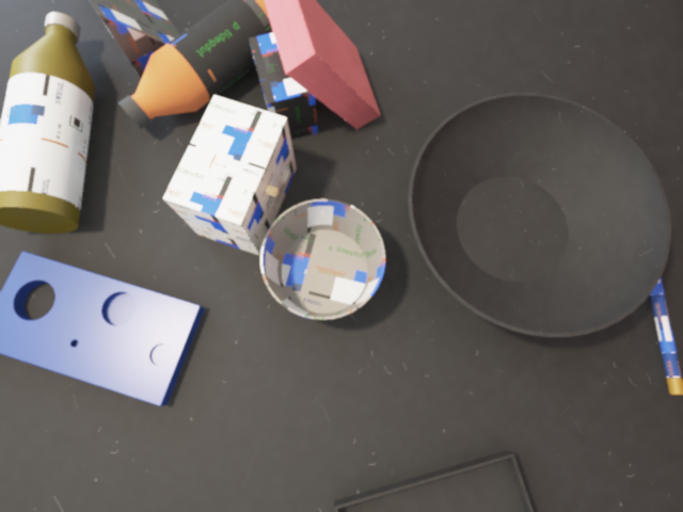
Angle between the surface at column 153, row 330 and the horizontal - 0 degrees
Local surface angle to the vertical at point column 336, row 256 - 90 degrees
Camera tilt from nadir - 16 degrees
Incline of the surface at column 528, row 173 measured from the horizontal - 35 degrees
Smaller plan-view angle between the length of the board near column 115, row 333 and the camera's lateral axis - 17 degrees
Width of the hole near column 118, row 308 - 0.031 m
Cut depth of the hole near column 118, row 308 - 0.008 m
